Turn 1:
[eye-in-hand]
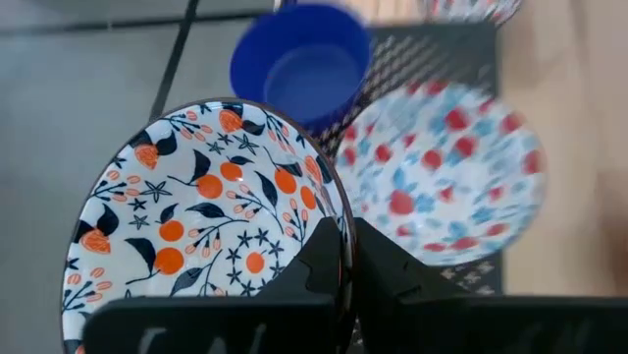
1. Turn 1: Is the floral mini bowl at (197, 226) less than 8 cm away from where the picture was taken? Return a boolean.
false
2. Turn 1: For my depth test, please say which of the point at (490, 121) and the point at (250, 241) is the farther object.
point at (490, 121)
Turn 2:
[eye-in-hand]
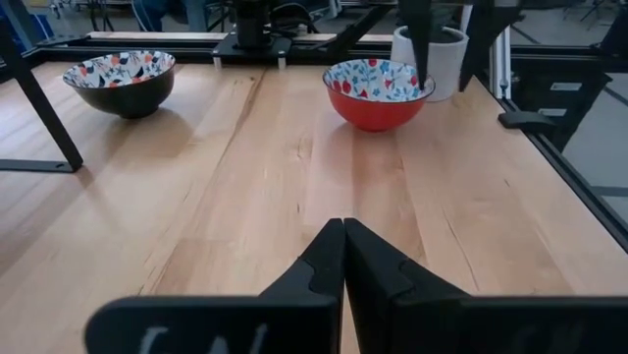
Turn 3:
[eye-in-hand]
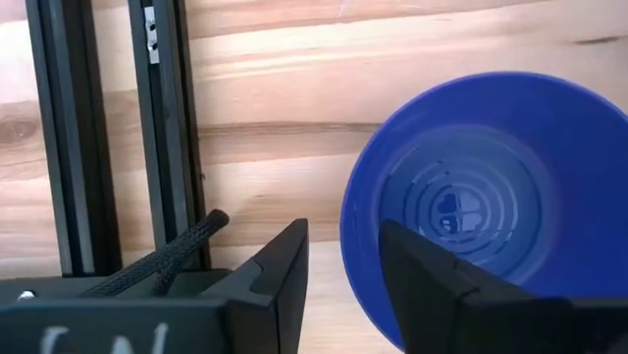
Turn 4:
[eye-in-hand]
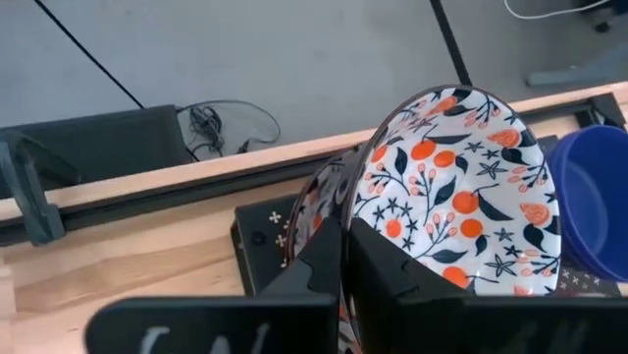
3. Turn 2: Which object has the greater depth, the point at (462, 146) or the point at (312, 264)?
point at (462, 146)
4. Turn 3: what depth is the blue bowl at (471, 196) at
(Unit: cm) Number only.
15.4
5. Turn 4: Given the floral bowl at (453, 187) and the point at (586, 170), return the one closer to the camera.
floral bowl at (453, 187)
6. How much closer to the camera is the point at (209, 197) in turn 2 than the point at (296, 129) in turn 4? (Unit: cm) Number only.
97.9
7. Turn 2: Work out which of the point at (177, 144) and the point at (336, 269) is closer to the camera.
point at (336, 269)
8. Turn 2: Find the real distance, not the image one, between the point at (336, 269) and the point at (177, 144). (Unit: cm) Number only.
32.7
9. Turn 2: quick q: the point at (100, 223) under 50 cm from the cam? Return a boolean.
true
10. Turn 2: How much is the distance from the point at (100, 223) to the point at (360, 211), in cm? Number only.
21.6
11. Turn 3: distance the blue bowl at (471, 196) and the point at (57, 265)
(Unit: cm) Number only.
23.6
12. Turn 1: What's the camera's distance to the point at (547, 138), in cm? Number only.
36.6
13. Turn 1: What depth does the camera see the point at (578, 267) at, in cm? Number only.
32.1
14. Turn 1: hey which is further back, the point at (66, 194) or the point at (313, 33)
point at (66, 194)
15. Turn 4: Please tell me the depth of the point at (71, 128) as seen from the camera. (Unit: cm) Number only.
63.2
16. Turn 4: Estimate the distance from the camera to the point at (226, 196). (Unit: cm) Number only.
34.3
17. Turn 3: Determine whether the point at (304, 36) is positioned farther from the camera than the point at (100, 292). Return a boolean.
true
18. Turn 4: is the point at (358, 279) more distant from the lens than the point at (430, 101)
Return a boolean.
false
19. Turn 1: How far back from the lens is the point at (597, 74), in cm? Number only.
37.4
